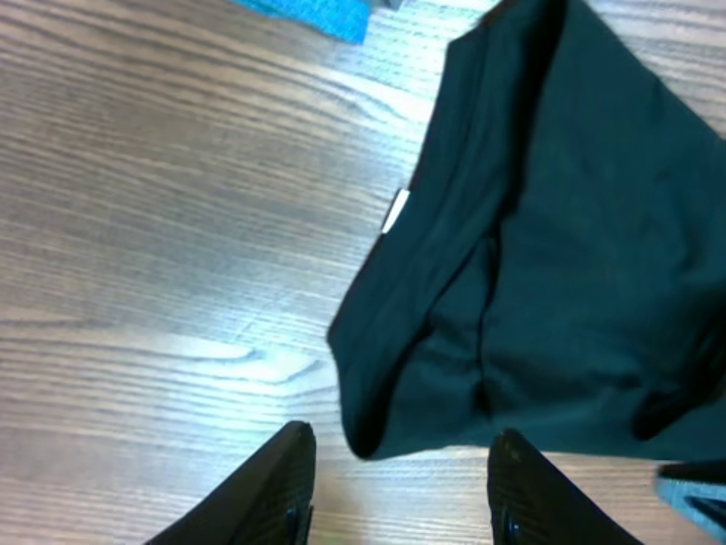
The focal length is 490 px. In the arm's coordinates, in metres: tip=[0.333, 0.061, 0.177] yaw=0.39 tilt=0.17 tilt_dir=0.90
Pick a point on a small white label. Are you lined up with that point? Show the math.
Small white label: at (401, 196)
Spot straight below the gripper: (353, 211)
Gap right in the image ≈ 0.026 m
Gap up in the image ≈ 0.008 m
Image right, in the arm's axes = (cos(yaw), sin(yaw)) = (cos(0.39), sin(0.39)) = (0.925, 0.380)
Image up, in the arm's axes = (-sin(yaw), cos(yaw)) = (-0.380, 0.925)
Move = gap right × image right + gap up × image up = 0.026 × (0.925, 0.380) + 0.008 × (-0.380, 0.925) = (0.021, 0.017) m
Goal = tip + move = (0.333, 0.061) + (0.021, 0.017) = (0.354, 0.078) m
Distance to move = √(0.021² + 0.017²) = 0.027 m
Lined up (within 0.02 m)? 0.027 ≥ 0.02, so no
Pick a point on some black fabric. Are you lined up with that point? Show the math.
Black fabric: at (610, 273)
Spot straight below the gripper: (353, 211)
Gap right in the image ≈ 0.157 m
Gap up in the image ≈ -0.043 m
Image right, in the arm's axes = (cos(yaw), sin(yaw)) = (cos(0.39), sin(0.39)) = (0.925, 0.380)
Image up, in the arm's axes = (-sin(yaw), cos(yaw)) = (-0.380, 0.925)
Move = gap right × image right + gap up × image up = 0.157 × (0.925, 0.380) + (-0.043) × (-0.380, 0.925) = (0.162, 0.020) m
Goal = tip + move = (0.333, 0.061) + (0.162, 0.020) = (0.495, 0.081) m
Distance to move = √(0.162² + 0.020²) = 0.163 m
Lined up (within 0.02 m)? 0.163 ≥ 0.02, so no
